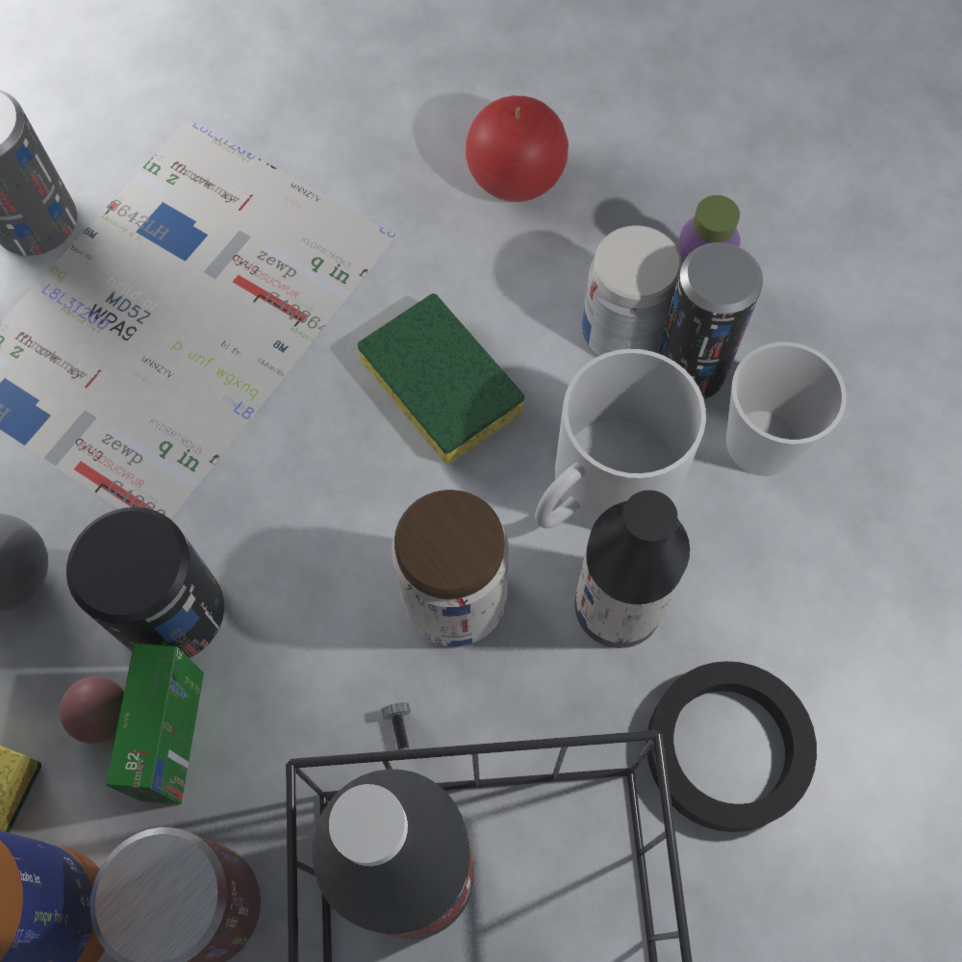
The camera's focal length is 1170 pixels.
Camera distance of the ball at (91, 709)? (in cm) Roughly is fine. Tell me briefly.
Close to 74 cm.
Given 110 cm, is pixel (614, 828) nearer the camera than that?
yes
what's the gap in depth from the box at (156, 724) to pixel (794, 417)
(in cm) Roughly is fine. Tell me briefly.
Just about 14 cm.
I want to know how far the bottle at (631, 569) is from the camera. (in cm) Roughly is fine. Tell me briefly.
Somewhere near 67 cm.
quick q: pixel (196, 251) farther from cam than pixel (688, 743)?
yes
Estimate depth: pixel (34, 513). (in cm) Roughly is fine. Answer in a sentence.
The depth is 84 cm.
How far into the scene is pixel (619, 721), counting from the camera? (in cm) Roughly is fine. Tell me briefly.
Looks like 78 cm.
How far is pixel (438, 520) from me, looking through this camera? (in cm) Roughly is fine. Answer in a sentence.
That's 70 cm.
